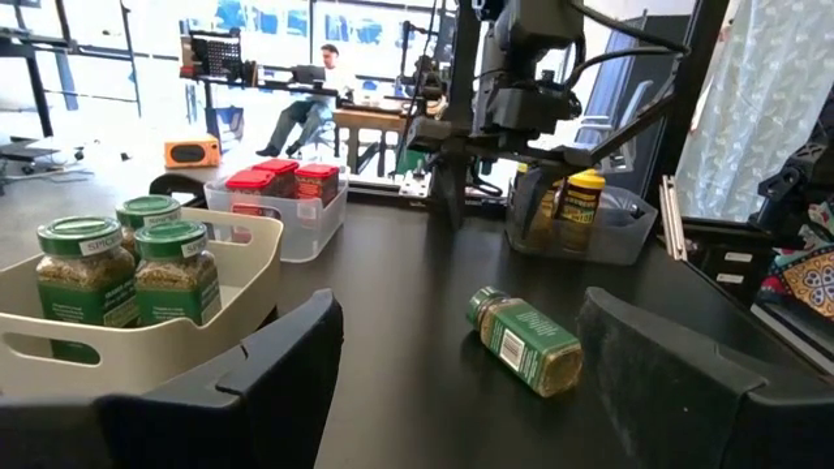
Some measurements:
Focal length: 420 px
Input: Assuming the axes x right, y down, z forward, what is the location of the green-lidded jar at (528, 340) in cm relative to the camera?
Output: 8.7, 8.2, 33.9
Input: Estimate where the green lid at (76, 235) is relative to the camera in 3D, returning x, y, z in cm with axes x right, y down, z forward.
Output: -23.3, -0.3, 28.2
